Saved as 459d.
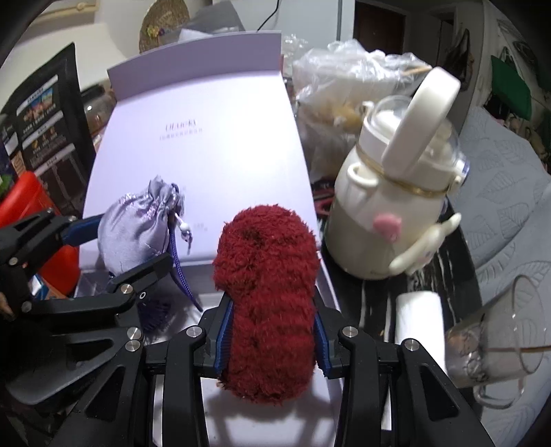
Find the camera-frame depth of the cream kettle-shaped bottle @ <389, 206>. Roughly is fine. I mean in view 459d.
~12 centimetres
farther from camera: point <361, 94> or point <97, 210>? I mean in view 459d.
point <361, 94>
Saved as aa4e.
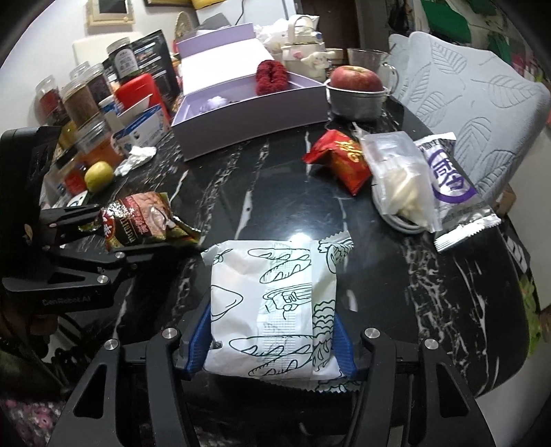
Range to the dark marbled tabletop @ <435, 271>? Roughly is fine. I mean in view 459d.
~20 centimetres
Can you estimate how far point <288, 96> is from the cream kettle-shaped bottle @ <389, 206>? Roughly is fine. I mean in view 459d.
~17 centimetres
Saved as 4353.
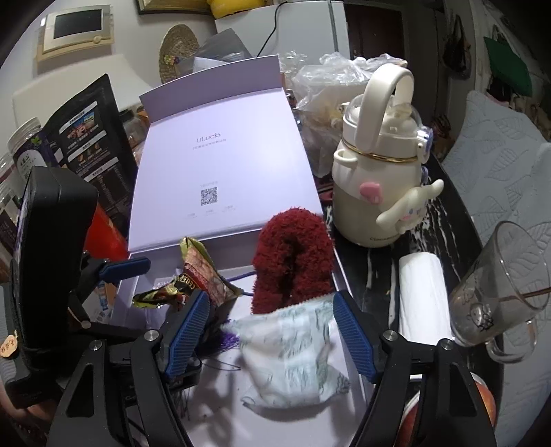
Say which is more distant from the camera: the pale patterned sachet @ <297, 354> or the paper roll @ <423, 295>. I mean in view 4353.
the paper roll
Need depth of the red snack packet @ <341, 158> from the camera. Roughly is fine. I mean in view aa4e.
~17 centimetres
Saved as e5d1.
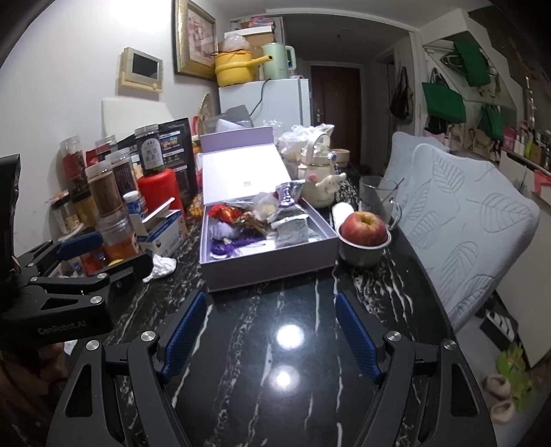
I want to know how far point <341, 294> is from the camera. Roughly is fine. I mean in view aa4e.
~13 centimetres
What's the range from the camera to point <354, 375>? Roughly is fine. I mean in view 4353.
~13 centimetres
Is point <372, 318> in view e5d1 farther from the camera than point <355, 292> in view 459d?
no
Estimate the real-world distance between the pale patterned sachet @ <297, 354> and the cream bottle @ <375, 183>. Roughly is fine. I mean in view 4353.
~15 centimetres
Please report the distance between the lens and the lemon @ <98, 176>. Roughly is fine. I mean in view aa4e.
~26 centimetres
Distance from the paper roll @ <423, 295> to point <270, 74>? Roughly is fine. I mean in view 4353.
~34 centimetres
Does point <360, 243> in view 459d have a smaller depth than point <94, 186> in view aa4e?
yes
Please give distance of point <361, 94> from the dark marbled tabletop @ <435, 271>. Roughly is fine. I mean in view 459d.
~23 centimetres
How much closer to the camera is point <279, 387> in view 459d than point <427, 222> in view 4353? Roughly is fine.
18 centimetres
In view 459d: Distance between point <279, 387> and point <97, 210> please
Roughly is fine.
~21 centimetres
